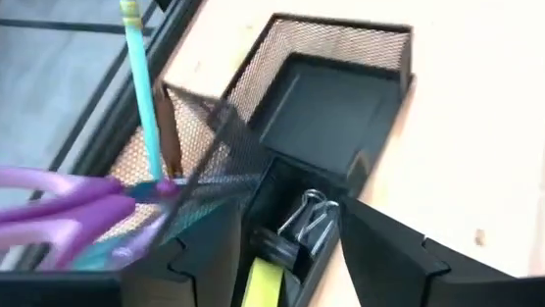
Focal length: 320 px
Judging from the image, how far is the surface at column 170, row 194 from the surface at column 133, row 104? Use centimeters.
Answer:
about 18.6 cm
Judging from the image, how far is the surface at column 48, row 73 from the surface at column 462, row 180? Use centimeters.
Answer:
about 254.4 cm
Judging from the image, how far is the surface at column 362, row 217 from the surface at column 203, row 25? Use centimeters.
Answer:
about 30.7 cm
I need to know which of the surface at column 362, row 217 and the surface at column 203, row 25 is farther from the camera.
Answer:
the surface at column 203, row 25
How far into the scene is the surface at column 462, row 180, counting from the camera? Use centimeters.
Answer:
about 19.3 cm
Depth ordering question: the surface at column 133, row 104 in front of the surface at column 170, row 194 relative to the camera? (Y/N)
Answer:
N
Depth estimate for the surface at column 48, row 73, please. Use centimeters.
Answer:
about 207.3 cm
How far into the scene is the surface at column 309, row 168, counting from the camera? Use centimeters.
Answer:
about 18.2 cm
